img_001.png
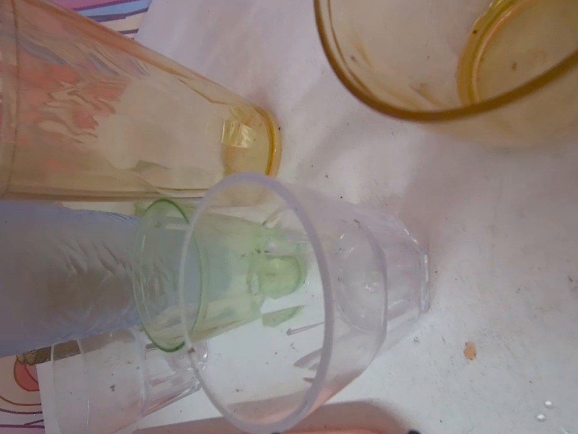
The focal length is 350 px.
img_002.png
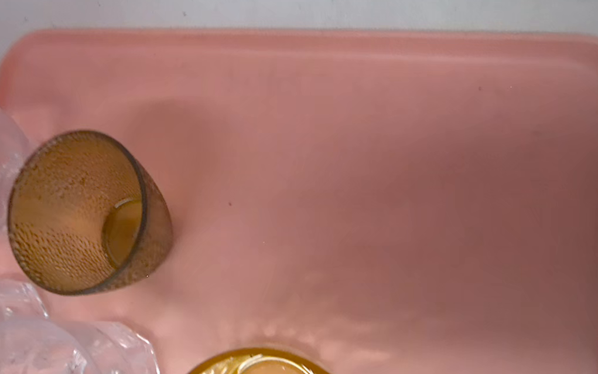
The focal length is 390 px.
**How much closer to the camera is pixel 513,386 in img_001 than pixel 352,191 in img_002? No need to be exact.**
111 mm

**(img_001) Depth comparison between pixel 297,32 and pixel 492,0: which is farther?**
pixel 297,32

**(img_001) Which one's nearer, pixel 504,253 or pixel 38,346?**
pixel 504,253

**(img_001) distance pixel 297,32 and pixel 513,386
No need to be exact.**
223 mm

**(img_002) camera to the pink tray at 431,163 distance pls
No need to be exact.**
249 mm

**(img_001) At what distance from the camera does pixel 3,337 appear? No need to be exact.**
193 mm

